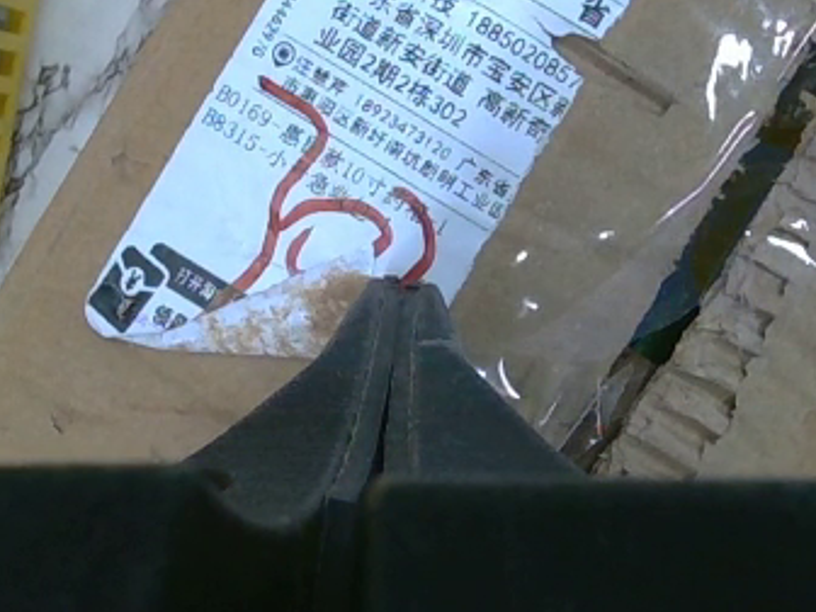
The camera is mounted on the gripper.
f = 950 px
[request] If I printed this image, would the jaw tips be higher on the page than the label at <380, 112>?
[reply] No
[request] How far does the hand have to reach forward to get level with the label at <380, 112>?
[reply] Around 0.023 m
